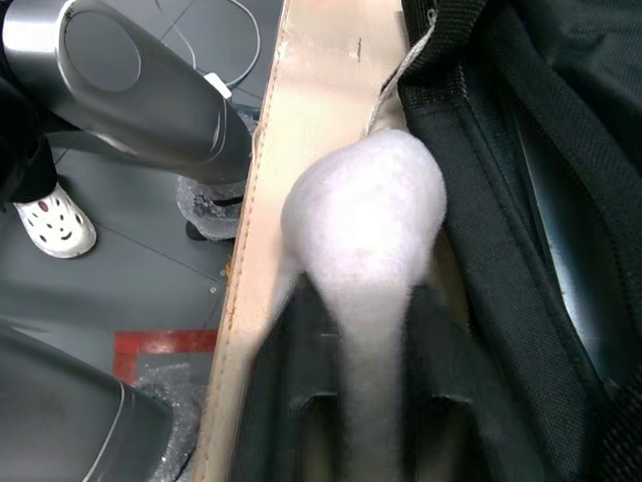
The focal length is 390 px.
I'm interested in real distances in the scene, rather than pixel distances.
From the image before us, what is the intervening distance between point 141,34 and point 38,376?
0.234 m

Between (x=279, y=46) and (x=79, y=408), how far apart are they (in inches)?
9.60

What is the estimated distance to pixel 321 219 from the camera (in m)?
0.079

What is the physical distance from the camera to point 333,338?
0.211 ft

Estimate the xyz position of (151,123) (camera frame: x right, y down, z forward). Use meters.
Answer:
(-0.129, -0.088, 0.299)

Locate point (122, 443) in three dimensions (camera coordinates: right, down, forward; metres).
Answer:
(-0.136, 0.140, 0.267)

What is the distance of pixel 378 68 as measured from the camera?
0.138m

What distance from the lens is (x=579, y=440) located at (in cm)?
7.6

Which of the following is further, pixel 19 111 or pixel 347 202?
pixel 19 111

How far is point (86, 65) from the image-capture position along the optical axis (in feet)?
0.802

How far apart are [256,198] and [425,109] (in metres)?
0.055

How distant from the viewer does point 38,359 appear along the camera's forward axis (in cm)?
23.0

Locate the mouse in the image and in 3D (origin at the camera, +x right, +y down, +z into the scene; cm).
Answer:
(362, 216), at (0.8, -0.4, 7.7)

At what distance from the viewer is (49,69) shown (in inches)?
9.27

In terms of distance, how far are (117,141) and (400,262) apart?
288mm

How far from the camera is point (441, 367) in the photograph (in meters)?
0.061

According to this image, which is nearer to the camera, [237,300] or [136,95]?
[237,300]

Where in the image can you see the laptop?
[557,271]

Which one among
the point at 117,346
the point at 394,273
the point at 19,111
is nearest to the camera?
the point at 394,273
